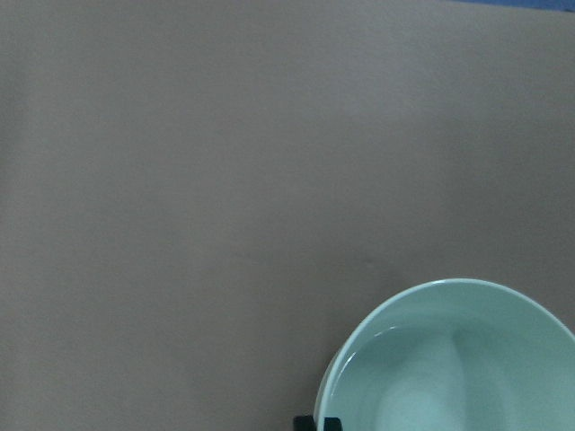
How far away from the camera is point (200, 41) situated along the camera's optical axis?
0.695ft

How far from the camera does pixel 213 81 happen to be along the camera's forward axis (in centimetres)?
20.9

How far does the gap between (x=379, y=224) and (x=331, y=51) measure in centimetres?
9.7

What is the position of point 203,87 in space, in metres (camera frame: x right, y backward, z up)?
(-0.042, -0.208, 0.065)

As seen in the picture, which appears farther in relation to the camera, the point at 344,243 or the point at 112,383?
the point at 344,243

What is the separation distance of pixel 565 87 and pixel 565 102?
1.0 cm

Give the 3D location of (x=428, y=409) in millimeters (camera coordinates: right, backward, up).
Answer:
(65, -194, -89)

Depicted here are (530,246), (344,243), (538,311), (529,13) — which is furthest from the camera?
(529,13)

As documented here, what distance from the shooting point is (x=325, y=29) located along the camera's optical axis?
0.23m

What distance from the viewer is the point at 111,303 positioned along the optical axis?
7.13 inches

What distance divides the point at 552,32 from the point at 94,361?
31.4 centimetres

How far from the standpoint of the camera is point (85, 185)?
7.40 inches

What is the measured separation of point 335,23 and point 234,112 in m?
0.08

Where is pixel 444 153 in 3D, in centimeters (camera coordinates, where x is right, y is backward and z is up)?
(8.5, -22.7, 3.5)

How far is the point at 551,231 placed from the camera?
0.23 m

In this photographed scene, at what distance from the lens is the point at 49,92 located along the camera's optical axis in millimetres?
193

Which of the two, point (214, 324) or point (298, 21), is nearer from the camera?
point (214, 324)

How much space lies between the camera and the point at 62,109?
0.631 ft

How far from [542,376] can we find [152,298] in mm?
172

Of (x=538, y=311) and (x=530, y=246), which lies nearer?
(x=538, y=311)

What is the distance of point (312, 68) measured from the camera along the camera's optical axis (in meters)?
0.22

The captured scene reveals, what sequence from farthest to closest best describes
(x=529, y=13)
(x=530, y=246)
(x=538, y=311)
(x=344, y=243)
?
(x=529, y=13) → (x=530, y=246) → (x=344, y=243) → (x=538, y=311)

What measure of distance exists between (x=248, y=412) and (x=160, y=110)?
0.14m
